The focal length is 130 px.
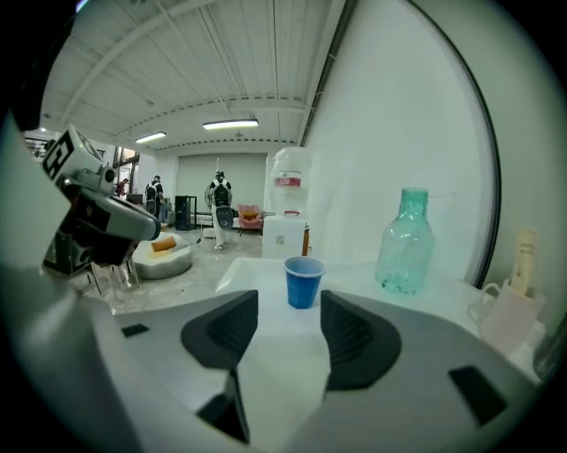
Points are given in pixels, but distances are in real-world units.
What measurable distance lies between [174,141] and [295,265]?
5.695 m

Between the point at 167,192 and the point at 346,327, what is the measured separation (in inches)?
241.14

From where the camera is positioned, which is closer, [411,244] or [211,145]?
[411,244]

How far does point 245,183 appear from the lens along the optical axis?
4.087 metres

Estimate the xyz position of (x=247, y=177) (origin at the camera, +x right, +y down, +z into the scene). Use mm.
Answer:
(-1300, -1524, 4059)

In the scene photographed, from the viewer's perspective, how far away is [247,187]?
13.471 ft

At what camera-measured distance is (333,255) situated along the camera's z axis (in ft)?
3.275

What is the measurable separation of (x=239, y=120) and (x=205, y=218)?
3.111 meters

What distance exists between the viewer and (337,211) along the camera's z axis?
99.8 cm

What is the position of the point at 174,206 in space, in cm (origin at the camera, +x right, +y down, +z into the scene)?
(-425.9, -68.1, 408.9)

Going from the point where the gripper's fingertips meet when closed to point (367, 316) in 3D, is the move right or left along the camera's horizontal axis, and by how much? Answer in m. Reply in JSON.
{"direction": "right", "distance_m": 0.053}

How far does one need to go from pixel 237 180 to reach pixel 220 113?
2.148 meters

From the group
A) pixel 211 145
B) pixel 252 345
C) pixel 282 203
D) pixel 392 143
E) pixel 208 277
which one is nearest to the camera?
pixel 252 345

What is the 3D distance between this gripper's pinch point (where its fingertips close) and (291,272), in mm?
92

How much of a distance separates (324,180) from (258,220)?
2705 mm

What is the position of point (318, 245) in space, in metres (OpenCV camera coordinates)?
(0.335, 0.229, 1.447)

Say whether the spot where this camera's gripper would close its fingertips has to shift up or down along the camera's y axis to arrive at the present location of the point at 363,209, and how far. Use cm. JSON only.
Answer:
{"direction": "up", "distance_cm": 13.5}

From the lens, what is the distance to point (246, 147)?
3.800 metres

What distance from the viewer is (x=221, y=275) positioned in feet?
5.118

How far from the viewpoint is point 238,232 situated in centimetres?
393.5

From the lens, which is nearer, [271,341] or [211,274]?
[271,341]

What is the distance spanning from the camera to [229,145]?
3.774m

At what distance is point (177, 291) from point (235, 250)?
1.402 m

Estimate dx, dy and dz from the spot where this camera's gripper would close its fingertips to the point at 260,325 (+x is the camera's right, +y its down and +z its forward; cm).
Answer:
(-3.2, 8.9, 5.5)

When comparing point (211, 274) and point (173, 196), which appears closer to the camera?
point (211, 274)

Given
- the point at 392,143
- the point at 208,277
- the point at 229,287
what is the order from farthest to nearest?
the point at 208,277
the point at 392,143
the point at 229,287

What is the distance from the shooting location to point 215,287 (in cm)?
130.3
